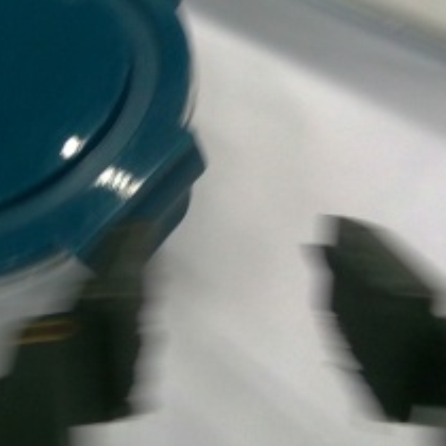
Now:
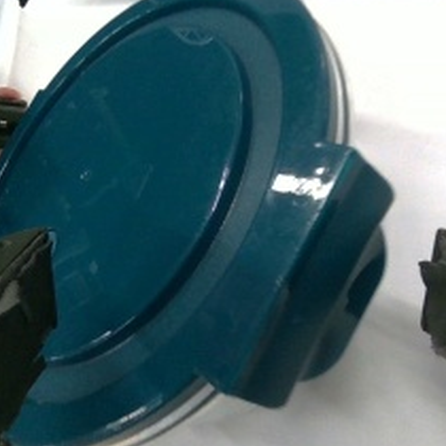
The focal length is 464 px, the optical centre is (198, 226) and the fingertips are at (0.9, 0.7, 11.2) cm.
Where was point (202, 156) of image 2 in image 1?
[88, 96]
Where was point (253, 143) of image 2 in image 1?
[128, 102]
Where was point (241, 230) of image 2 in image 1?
[102, 163]
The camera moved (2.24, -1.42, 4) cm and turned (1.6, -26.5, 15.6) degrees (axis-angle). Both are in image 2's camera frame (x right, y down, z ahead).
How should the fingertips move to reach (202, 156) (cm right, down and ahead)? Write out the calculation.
In image 1: (88, 96)
Lens distortion: small
Corrected for the turn = (88, 96) rotated by (-1.6, 26.5, -15.6) degrees = (275, 116)
Parallax in x = 275 - 202 = 73 px
Pixels from centre = 275 - 198 = 77 px
Depth = (focal length · move right - pixels from centre · move ahead) / parallax = (464 · 2.24 - 77 · 4) / 73 = (1039.36 - 308) / 73 = 731.36 / 73 = 10.0 cm
Right of the camera = (x - centre x) · depth / focal length = (202 - 198) · 10.0 / 464 = 0.1 cm
Down from the camera = (y - centre y) · depth / focal length = (156 - 226) · 10.0 / 464 = -1.5 cm
From the fingertips = (right, down, depth) - fingertips = (0.1, -1.5, 10.0) - (0.9, 0.7, 11.2) = (-0.8, -2.2, -1.2) cm
Between the fingers? no
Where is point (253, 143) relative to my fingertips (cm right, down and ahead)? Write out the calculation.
In image 1: (128, 102)
Lens distortion: small
Corrected for the turn = (128, 102) rotated by (-1.6, 26.5, -15.6) degrees = (314, 107)
Parallax in x = 314 - 253 = 61 px
Pixels from centre = 314 - 198 = 116 px
Depth = (focal length · move right - pixels from centre · move ahead) / parallax = (464 · 2.24 - 116 · 4) / 61 = (1039.36 - 464) / 61 = 575.36 / 61 = 9.4 cm
Right of the camera = (x - centre x) · depth / focal length = (253 - 198) · 9.4 / 464 = 1.1 cm
Down from the camera = (y - centre y) · depth / focal length = (143 - 226) · 9.4 / 464 = -1.7 cm
From the fingertips = (right, down, depth) - fingertips = (1.1, -1.7, 9.4) - (0.9, 0.7, 11.2) = (0.2, -2.4, -1.8) cm
Between the fingers? no
